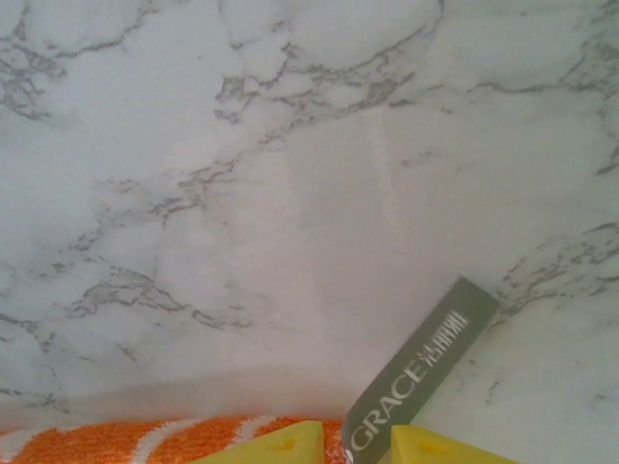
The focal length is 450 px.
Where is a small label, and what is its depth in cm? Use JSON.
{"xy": [401, 389], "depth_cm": 10.1}
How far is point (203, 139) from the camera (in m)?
0.122
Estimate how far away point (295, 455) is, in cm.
7.5
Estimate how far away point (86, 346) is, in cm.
14.6
